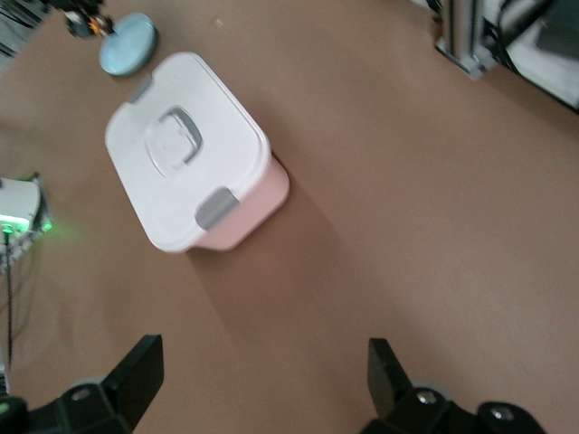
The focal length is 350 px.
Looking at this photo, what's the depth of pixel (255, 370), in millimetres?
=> Approximately 568 mm.
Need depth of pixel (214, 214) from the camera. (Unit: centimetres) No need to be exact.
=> Approximately 49 cm.
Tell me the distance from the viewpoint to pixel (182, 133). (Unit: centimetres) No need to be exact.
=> Approximately 55 cm.
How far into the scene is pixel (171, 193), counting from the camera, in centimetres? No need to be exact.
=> Approximately 53 cm.
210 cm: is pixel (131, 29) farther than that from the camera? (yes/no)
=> No.
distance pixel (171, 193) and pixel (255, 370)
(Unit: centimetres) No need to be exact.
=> Approximately 31 cm.
